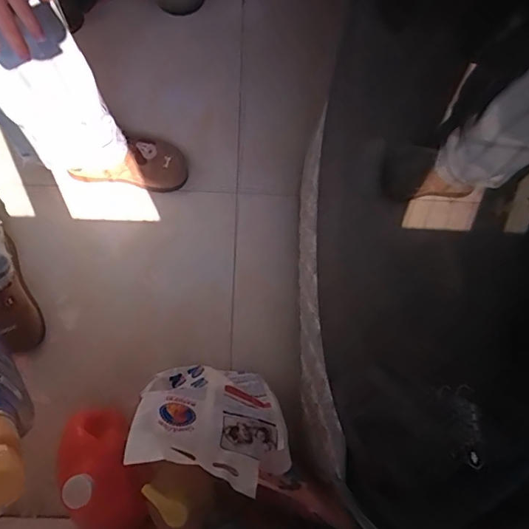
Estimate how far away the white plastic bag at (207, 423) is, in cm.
64.0
